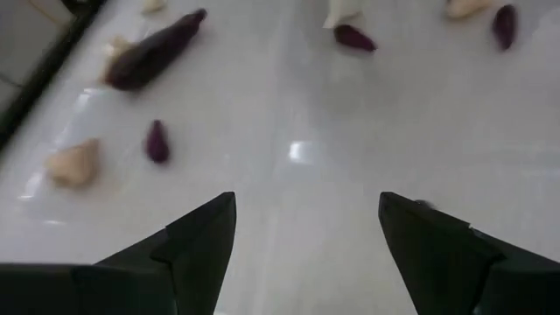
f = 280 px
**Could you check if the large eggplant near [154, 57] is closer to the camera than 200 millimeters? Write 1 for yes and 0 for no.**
0

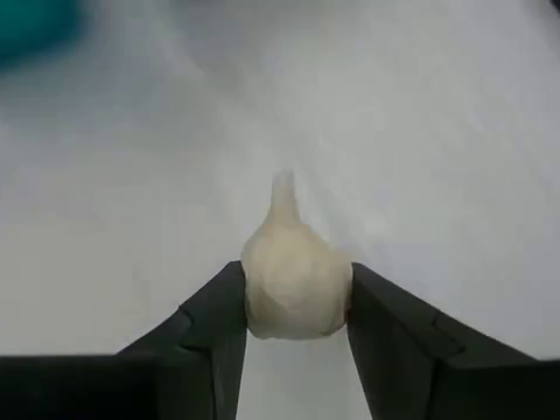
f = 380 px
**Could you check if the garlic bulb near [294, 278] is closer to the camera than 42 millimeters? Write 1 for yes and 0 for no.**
0

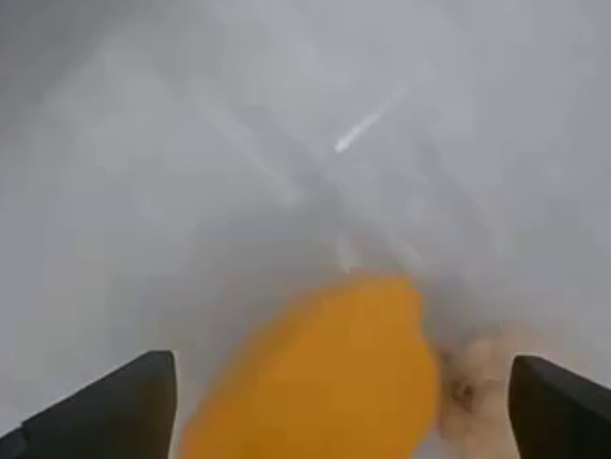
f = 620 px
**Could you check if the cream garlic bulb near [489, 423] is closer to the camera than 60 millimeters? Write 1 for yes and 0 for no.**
0

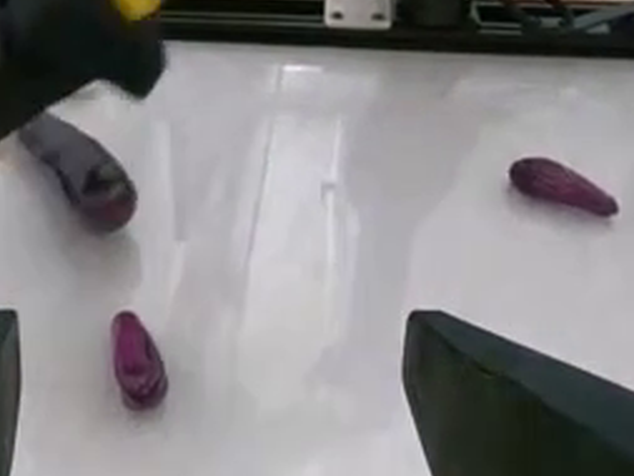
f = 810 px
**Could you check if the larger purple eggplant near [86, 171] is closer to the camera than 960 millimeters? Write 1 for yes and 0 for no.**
1

